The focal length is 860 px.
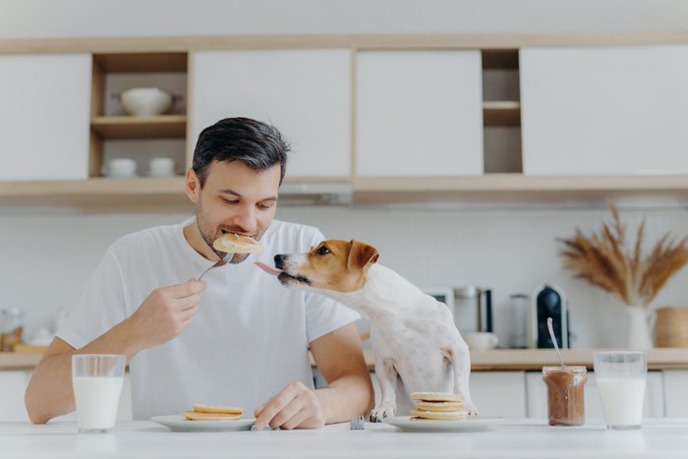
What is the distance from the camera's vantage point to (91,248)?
383cm

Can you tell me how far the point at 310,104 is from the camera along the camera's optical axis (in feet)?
11.7

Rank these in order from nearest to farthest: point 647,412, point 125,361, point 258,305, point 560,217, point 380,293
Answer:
point 125,361 → point 380,293 → point 258,305 → point 647,412 → point 560,217

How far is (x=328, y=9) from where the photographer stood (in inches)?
156

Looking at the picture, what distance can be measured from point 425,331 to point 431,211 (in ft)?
7.46

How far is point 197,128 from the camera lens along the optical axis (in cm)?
355

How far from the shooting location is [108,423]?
4.04 feet

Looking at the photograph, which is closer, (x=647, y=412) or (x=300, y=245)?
(x=300, y=245)

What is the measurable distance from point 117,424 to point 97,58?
2573 mm

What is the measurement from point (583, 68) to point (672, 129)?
1.44 ft

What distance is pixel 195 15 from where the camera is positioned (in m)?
4.01

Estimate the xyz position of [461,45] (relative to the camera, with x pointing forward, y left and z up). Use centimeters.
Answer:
(359, -49, 77)

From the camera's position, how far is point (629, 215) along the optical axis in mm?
3779

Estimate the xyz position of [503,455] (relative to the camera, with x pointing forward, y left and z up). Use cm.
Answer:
(95, -18, -25)

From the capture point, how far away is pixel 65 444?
1076mm

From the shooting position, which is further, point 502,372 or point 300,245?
point 502,372

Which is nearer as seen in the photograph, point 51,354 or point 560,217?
point 51,354

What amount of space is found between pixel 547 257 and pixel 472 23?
1126 mm

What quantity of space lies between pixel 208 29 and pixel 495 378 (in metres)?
2.07

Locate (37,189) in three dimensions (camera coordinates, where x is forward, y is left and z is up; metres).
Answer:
(3.52, 1.26, 0.17)

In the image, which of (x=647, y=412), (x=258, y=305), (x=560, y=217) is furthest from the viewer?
(x=560, y=217)

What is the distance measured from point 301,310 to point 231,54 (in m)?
1.95

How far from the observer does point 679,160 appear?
11.4 feet
